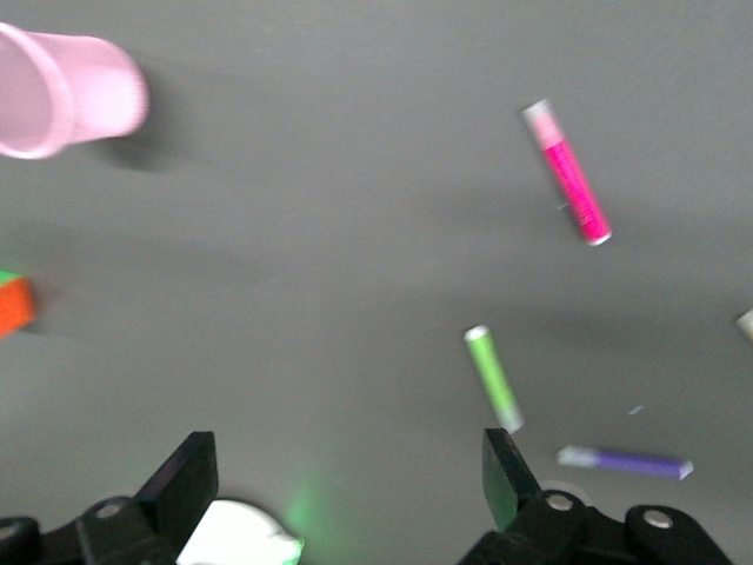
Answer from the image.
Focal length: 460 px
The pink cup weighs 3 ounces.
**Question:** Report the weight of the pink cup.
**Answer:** The pink cup weighs 3 ounces.

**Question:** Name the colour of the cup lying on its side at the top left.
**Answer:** Pale pink

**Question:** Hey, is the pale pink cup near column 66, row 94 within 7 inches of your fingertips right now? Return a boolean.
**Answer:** False

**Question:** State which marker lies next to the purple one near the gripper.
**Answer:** The green marker lies next to the purple marker.

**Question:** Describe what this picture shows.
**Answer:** A black gripper is over a grey surface with a pink cup, several coloured markers, a partly visible orange and green block, and a rounded white object scattered on it.

